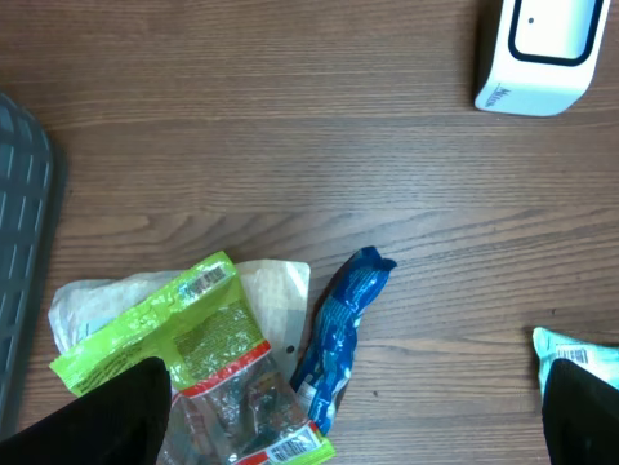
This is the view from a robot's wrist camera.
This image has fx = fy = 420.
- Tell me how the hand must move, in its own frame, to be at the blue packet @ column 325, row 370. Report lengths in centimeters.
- 2.1 cm to the left, 18.3 cm down, 19.3 cm forward
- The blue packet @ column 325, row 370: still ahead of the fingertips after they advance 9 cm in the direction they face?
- yes
